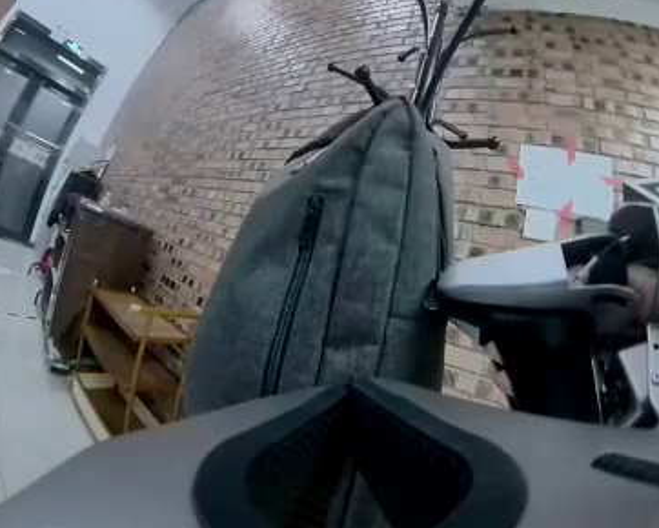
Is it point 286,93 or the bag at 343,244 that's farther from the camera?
point 286,93
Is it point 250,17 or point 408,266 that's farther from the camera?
point 250,17
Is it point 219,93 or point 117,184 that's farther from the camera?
point 117,184
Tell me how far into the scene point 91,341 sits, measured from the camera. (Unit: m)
roughly 1.19 meters
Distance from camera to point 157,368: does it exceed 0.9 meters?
yes
